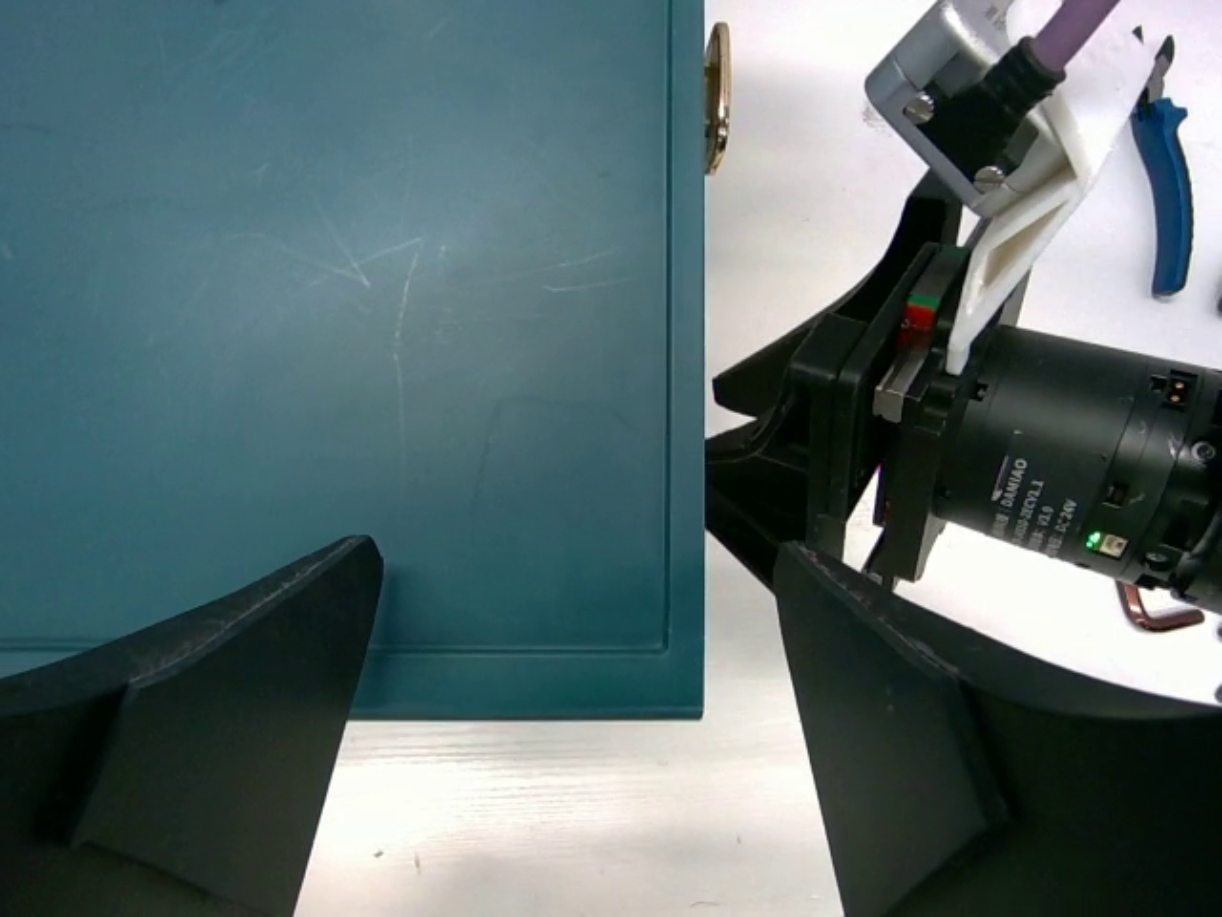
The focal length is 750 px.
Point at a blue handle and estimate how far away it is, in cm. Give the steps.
Position in the image: (1156, 123)
Endpoints: (1157, 100), (1170, 294)
Apparent span = sqrt((1170 - 1157)^2 + (294 - 100)^2) = 194 px
Real span: about 10.9 cm
Distance from the camera = focal length * real span / apparent span = 750 * 10.9 / 194 = 42.1 cm
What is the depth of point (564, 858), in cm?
37.5
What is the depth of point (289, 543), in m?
0.154
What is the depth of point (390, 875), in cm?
36.9
